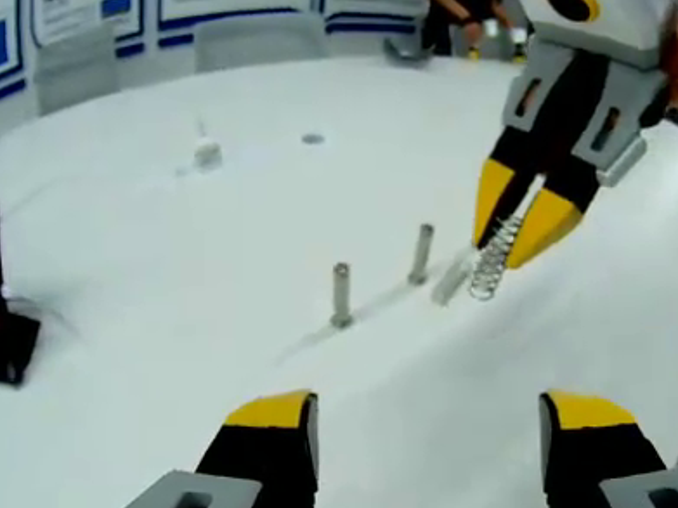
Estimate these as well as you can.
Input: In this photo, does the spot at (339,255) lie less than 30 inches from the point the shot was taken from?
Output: Yes
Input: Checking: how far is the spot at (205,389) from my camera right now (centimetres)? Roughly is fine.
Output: 24
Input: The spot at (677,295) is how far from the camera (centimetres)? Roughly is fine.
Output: 29
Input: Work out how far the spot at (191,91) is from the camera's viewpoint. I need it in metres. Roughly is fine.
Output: 0.76
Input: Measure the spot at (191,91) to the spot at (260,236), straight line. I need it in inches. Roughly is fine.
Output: 24
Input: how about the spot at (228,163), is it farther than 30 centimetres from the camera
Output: Yes
